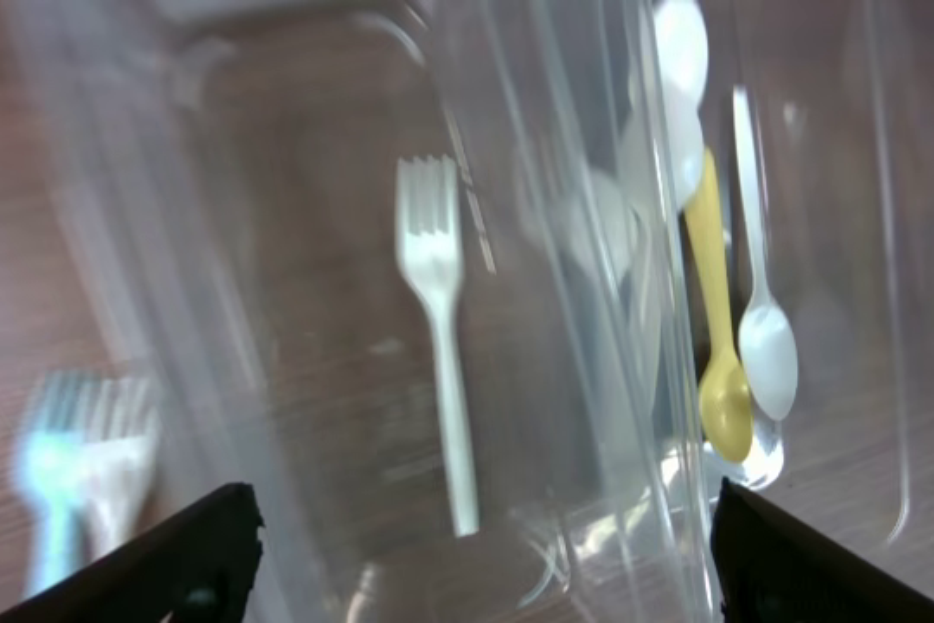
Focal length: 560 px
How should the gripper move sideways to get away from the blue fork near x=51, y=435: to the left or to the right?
right
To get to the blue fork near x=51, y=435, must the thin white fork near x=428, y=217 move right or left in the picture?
left
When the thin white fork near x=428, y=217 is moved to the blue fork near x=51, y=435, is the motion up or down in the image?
down
